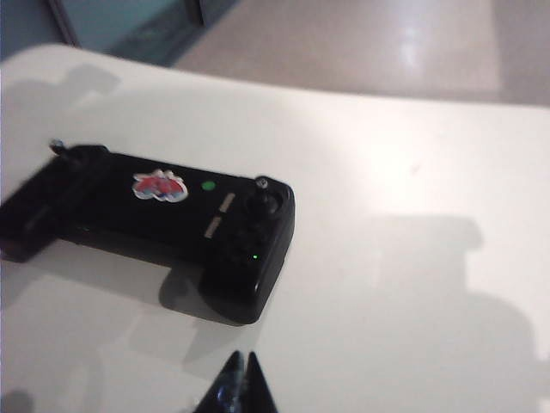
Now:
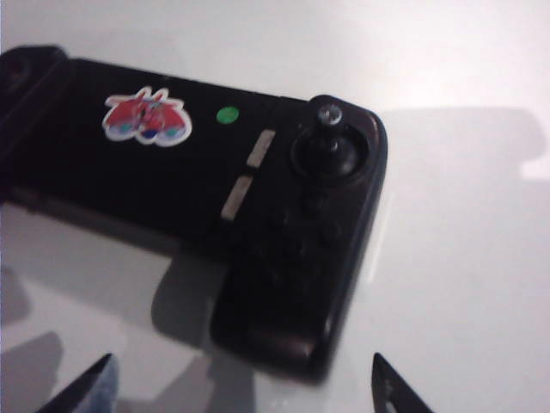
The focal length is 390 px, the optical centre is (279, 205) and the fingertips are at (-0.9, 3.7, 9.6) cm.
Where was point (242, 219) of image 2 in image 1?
[216, 236]
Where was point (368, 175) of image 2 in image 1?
[283, 214]
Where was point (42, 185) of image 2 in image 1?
[97, 223]
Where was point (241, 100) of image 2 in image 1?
[216, 178]
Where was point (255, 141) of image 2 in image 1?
[224, 199]
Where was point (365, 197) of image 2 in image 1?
[281, 224]
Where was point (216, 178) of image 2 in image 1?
[202, 217]
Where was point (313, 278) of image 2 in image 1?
[252, 259]
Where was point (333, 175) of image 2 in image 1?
[265, 213]
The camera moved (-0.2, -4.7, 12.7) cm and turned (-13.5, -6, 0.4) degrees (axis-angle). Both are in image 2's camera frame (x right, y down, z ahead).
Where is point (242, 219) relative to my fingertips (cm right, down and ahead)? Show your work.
Same point in image 1: (216, 236)
Lens distortion: small
Without the rotation = (216, 236) rotated by (13.5, 6, -0.4) degrees = (257, 144)
Shift in y = 144 - 219 = -75 px
Pixels from centre = 144 - 205 = -61 px
Depth = (focal length × move down - pixels from centre × move ahead) / shift = (390 × (-4.7) - (-61) × 12.7) / (-75) = (-1833 - (-774.7)) / (-75) = -1058.3 / (-75) = 14.1 cm
Right of the camera = (x - centre x) × depth / focal length = (242 - 279) × 14.1 / 390 = -1.3 cm
Down from the camera = (y - centre y) × depth / focal length = (219 - 205) × 14.1 / 390 = 0.5 cm
Offset = (right, down, depth) - fingertips = (-1.3, 0.5, 14.1) - (-0.9, 3.7, 9.6) = (-0.4, -3.2, 4.5) cm
Is that point where the fingertips would close? no
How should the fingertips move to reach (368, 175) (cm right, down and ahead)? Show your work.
Same point in image 1: (283, 214)
Lens distortion: small
Without the rotation = (283, 214) rotated by (13.5, 6, -0.4) degrees = (325, 120)
Shift in y = 120 - 175 = -55 px
Pixels from centre = 120 - 205 = -85 px
Depth = (focal length × move down - pixels from centre × move ahead) / shift = (390 × (-4.7) - (-85) × 12.7) / (-55) = (-1833 - (-1079.5)) / (-55) = -753.5 / (-55) = 13.7 cm
Right of the camera = (x - centre x) × depth / focal length = (368 - 279) × 13.7 / 390 = 3.1 cm
Down from the camera = (y - centre y) × depth / focal length = (175 - 205) × 13.7 / 390 = -1.1 cm
Offset = (right, down, depth) - fingertips = (3.1, -1.1, 13.7) - (-0.9, 3.7, 9.6) = (4.0, -4.8, 4.1) cm
Is that point where the fingertips would close? no
